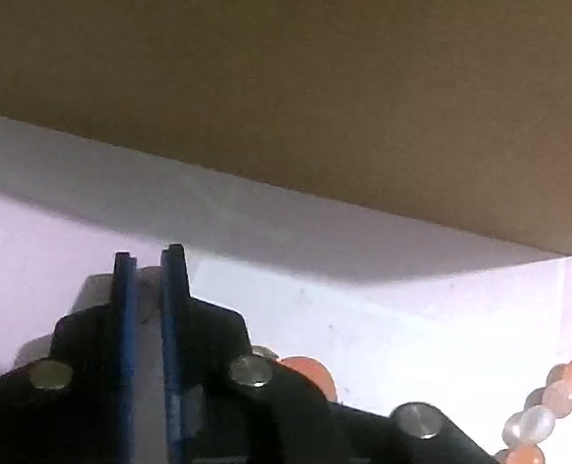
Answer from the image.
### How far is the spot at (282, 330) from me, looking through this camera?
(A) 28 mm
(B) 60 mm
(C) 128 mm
(C)

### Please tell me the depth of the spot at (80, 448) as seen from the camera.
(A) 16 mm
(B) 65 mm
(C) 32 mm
(B)

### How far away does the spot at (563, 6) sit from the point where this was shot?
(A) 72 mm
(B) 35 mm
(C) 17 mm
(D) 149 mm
(A)

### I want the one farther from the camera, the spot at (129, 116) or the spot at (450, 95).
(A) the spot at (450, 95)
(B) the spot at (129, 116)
(B)

